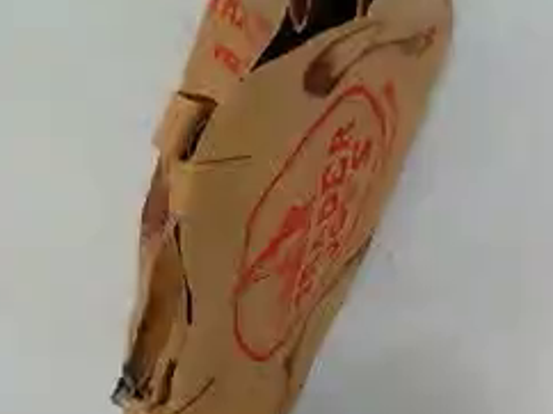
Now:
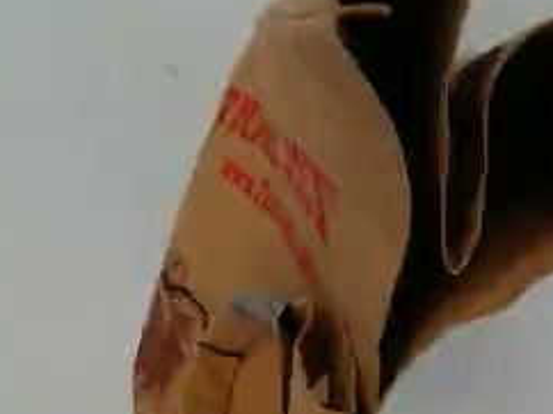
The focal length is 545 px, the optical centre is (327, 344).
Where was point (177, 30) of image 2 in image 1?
out of view
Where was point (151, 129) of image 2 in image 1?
out of view
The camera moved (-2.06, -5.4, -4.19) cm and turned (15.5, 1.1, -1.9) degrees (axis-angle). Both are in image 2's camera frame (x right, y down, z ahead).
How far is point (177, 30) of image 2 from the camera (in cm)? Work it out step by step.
In image 1: out of view, so can't triangulate
Estimated depth ≈ 46.4 cm
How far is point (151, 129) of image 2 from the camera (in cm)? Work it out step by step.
In image 1: out of view, so can't triangulate
Estimated depth ≈ 48.8 cm
